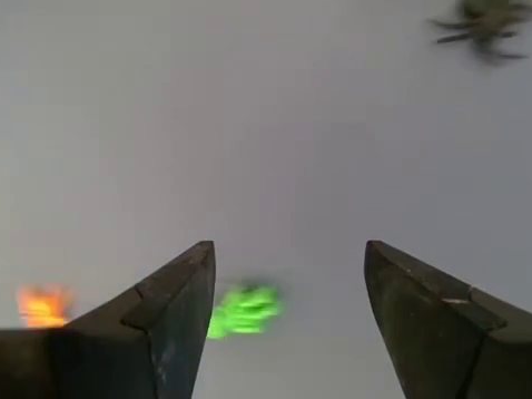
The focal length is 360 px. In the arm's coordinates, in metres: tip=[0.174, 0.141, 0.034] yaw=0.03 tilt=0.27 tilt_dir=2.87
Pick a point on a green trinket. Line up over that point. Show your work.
Green trinket: at (242, 310)
Spot straight below the gripper: (311, 213)
Offset right in the image ≈ -0.031 m
Offset up in the image ≈ -0.050 m
Image right, in the arm's axes = (cos(yaw), sin(yaw)) = (cos(0.03), sin(0.03)) = (1.000, 0.030)
Image up, in the arm's axes = (-sin(yaw), cos(yaw)) = (-0.030, 1.000)
Move = offset right × image right + offset up × image up = -0.031 × (1.000, 0.030) + (-0.050) × (-0.030, 1.000) = (-0.029, -0.051) m
Target = tip + move = (0.174, 0.141) + (-0.029, -0.051) = (0.145, 0.090) m
Length of the move = √((-0.029)² + (-0.051)²) = 0.059 m
Lined up already (within 0.02 m)? 0.059 ≥ 0.02, so no
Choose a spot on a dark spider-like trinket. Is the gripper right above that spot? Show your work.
Dark spider-like trinket: at (488, 18)
Spot straight below the gripper: (311, 213)
Offset right in the image ≈ 0.055 m
Offset up in the image ≈ 0.072 m
Image right, in the arm's axes = (cos(yaw), sin(yaw)) = (cos(0.03), sin(0.03)) = (1.000, 0.030)
Image up, in the arm's axes = (-sin(yaw), cos(yaw)) = (-0.030, 1.000)
Move = offset right × image right + offset up × image up = 0.055 × (1.000, 0.030) + 0.072 × (-0.030, 1.000) = (0.053, 0.074) m
Target = tip + move = (0.174, 0.141) + (0.053, 0.074) = (0.227, 0.215) m
Length of the move = √(0.053² + 0.074²) = 0.091 m
Lined up (within 0.02 m)? 0.091 ≥ 0.02, so no
